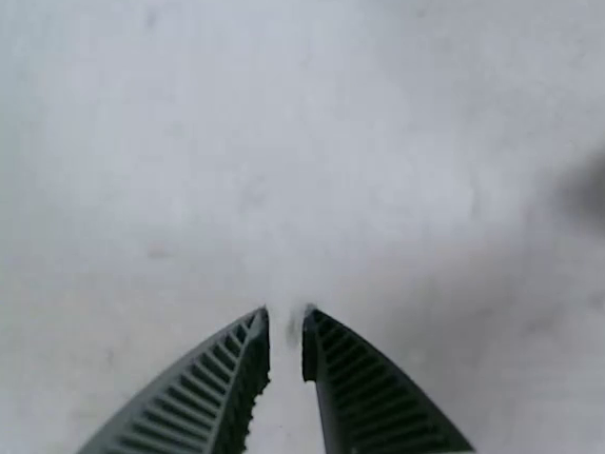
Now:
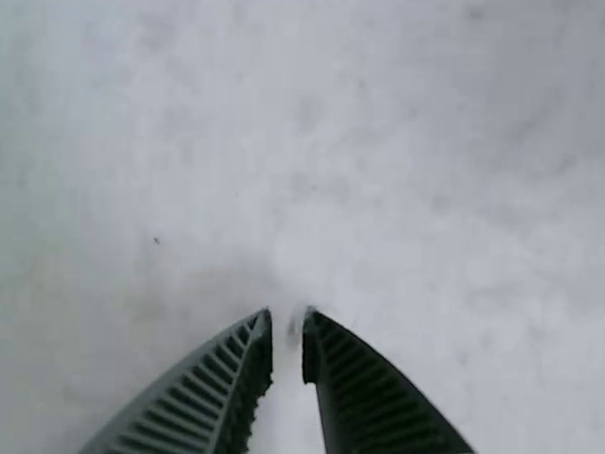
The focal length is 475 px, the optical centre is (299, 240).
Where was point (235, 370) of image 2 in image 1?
on the gripper
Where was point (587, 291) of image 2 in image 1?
out of view
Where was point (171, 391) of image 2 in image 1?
on the gripper
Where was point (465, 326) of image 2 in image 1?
out of view
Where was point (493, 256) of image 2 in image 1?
out of view
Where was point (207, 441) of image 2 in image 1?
on the gripper
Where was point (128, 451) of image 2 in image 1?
on the gripper
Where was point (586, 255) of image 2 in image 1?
out of view
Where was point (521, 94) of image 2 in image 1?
hidden
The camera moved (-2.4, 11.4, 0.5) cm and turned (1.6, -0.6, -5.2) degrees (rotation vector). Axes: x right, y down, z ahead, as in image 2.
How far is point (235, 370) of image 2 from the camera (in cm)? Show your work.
Same point in image 1: it moves with the camera, so can't triangulate
Estimated depth ≈ 10.6 cm
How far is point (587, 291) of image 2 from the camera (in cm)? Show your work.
Same point in image 1: out of view, so can't triangulate
Estimated depth ≈ 13.7 cm
